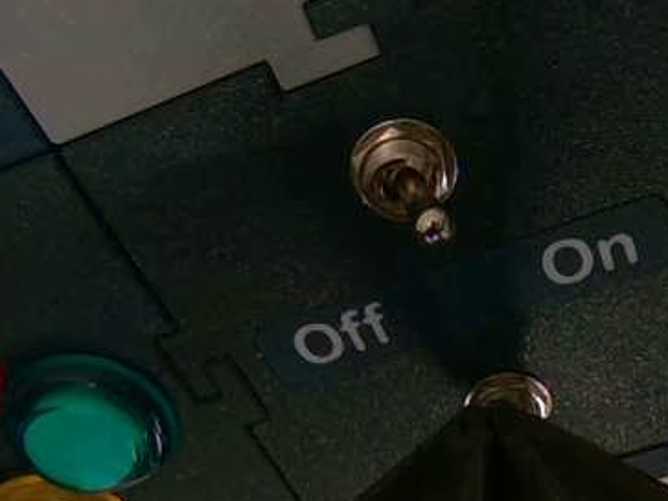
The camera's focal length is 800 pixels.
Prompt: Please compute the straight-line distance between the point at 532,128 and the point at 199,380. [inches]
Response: Around 3.1 in, point to point.

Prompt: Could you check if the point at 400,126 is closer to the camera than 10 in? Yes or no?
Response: yes

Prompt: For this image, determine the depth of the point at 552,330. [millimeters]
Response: Close to 142 mm.

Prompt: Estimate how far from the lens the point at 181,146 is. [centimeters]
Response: The camera is 13.0 cm from the point at 181,146.

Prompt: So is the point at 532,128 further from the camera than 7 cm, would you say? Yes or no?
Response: yes

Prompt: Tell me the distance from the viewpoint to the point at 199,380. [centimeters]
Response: I'd estimate 15.4 cm.

